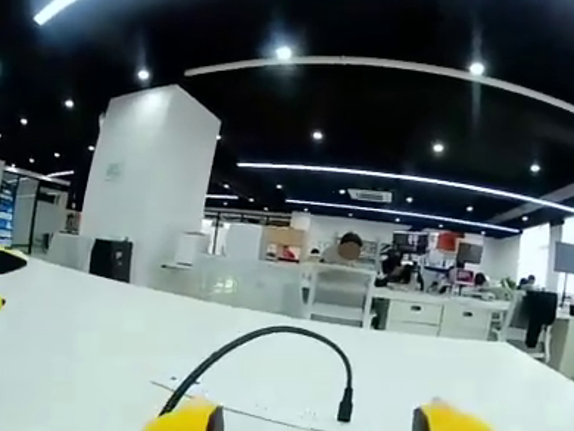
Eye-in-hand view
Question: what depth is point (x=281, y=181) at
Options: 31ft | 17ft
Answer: 17ft

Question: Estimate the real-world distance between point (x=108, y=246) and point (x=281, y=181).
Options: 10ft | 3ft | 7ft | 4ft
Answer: 10ft

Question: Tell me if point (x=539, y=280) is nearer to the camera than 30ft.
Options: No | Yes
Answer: Yes

